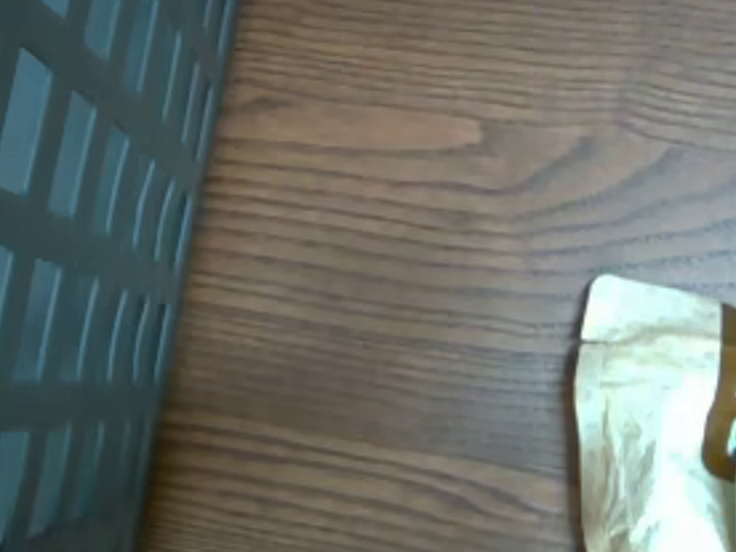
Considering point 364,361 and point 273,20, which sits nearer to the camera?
point 364,361

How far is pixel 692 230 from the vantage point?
11.97 inches

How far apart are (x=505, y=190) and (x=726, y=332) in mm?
90

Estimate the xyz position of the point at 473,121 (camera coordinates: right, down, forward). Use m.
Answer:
(0.038, -0.056, 0.321)

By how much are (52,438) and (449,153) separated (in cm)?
17.9

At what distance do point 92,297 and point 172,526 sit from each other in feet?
0.45

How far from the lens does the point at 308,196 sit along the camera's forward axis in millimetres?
326

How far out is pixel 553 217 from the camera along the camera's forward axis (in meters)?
0.31

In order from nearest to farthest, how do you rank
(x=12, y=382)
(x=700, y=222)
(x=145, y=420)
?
(x=12, y=382) → (x=145, y=420) → (x=700, y=222)

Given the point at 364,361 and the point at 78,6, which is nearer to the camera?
the point at 78,6

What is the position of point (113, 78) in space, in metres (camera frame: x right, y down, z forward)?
(-0.059, -0.045, 0.201)

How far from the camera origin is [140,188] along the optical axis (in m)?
0.23

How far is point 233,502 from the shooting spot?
1.031 feet

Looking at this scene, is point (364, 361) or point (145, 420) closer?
point (145, 420)

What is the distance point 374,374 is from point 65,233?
0.490 feet

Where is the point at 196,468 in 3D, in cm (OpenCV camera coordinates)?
(-6.4, 7.1, 31.8)

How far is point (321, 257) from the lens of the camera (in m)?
0.32

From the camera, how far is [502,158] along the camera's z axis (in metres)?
0.32

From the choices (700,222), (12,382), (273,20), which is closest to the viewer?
(12,382)

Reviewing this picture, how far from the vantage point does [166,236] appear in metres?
0.27

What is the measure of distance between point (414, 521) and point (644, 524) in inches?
3.23

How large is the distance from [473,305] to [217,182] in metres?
0.11

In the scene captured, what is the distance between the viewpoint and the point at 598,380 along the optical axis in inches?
11.07
